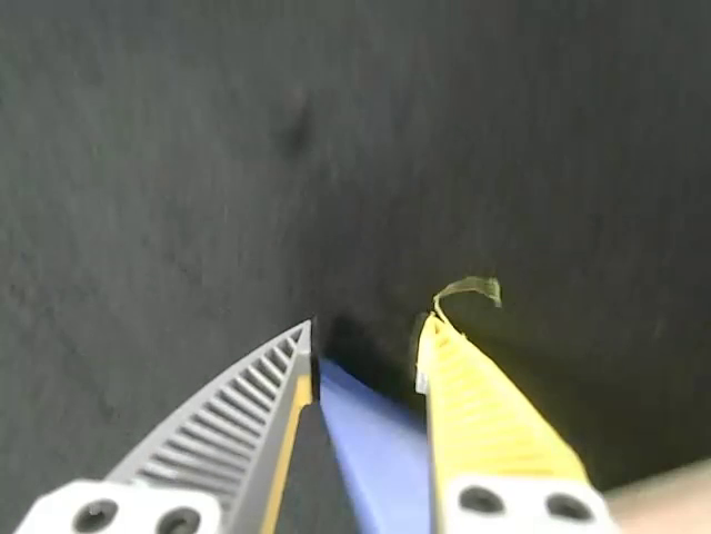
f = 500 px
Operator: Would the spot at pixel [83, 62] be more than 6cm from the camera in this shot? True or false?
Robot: true
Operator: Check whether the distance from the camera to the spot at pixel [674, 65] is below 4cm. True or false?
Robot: false
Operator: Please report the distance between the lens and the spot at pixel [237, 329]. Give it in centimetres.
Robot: 13.0
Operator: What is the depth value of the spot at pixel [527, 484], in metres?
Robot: 0.075
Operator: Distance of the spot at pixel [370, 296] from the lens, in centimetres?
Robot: 12.5
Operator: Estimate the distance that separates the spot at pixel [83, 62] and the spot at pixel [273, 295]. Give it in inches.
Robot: 2.8
